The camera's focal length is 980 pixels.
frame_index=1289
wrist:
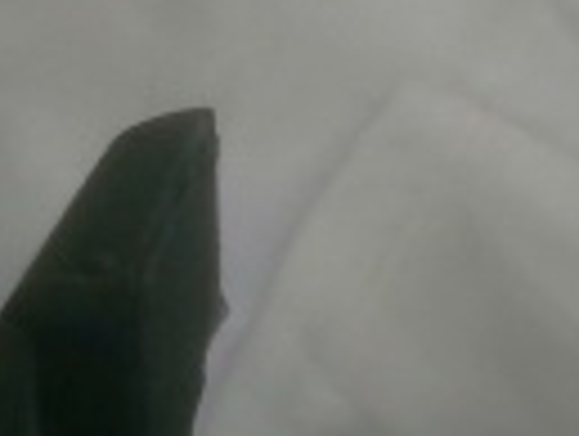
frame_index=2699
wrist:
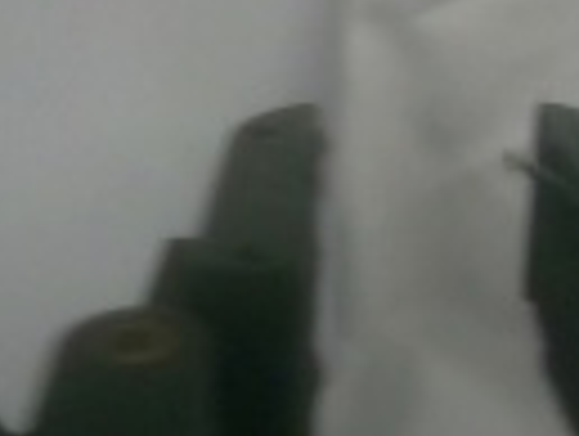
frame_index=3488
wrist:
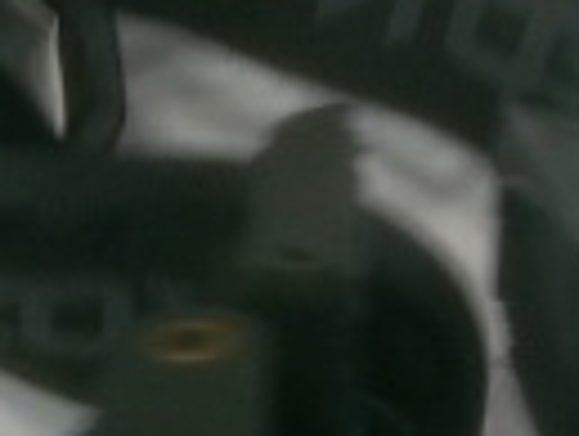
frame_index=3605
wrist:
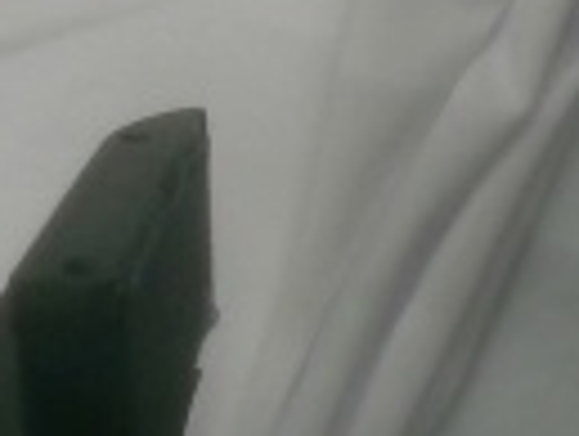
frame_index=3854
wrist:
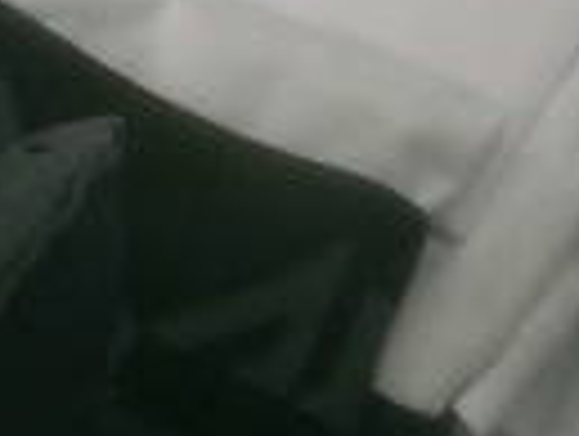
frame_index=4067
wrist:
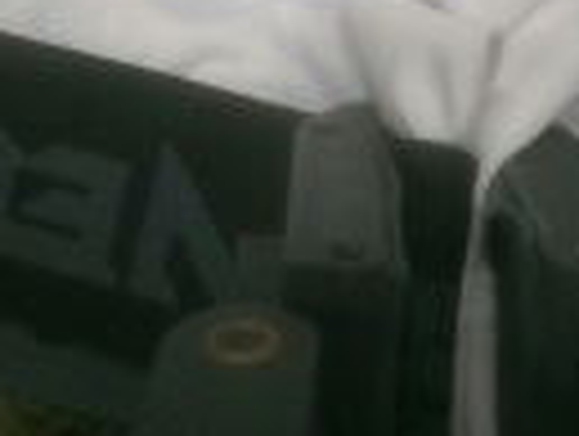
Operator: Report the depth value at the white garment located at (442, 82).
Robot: ~111 mm
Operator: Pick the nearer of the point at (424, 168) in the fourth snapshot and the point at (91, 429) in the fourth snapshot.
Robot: The point at (91, 429) in the fourth snapshot
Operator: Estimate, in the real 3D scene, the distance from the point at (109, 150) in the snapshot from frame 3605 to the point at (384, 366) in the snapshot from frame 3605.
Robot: ~59 mm
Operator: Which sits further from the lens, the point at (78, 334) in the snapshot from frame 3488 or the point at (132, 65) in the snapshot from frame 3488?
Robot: The point at (132, 65) in the snapshot from frame 3488
